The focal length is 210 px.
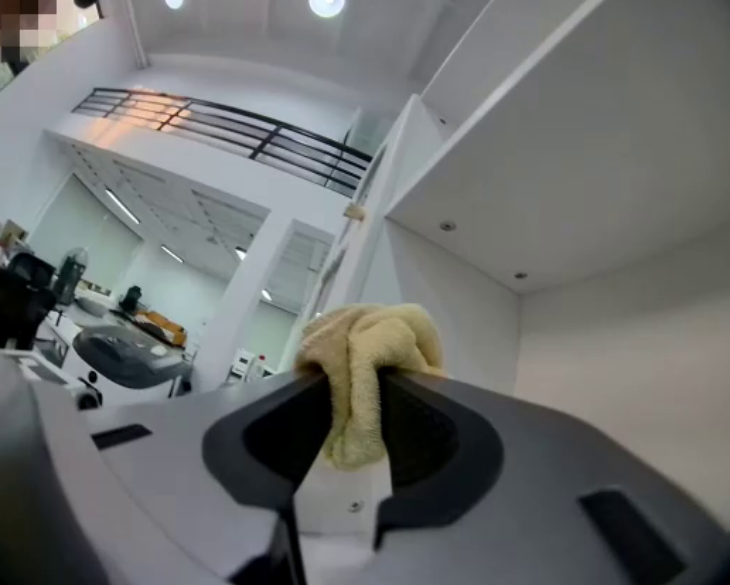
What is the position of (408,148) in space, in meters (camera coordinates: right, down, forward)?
(0.061, -0.196, 0.249)

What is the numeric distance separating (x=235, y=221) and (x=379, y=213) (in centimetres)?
277.8

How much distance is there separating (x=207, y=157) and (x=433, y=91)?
226.2 centimetres

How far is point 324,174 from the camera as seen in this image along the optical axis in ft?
7.263

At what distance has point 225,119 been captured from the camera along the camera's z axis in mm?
1855

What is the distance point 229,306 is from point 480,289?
5.249 feet

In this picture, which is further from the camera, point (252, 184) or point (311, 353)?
point (252, 184)

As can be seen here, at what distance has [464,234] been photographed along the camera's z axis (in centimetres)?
19.5

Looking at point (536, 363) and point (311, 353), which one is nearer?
point (311, 353)

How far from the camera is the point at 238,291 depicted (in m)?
1.433

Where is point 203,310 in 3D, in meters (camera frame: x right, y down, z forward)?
(-4.271, 0.589, 4.863)

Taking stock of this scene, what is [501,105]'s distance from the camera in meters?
0.080

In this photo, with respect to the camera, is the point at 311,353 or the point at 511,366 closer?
the point at 311,353

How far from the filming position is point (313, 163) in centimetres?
218.7

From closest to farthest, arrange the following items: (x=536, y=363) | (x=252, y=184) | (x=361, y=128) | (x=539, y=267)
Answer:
(x=539, y=267), (x=536, y=363), (x=252, y=184), (x=361, y=128)

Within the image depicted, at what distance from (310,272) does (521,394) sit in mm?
3088

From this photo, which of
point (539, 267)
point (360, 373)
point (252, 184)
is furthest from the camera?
point (252, 184)

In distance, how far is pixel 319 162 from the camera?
7.193 ft

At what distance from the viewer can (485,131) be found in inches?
3.86

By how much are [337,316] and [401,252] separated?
122mm

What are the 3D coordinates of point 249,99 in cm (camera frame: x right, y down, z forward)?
(-180.5, -293.4, 226.0)

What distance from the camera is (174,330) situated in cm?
477.4

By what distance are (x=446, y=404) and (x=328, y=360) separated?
0.054m
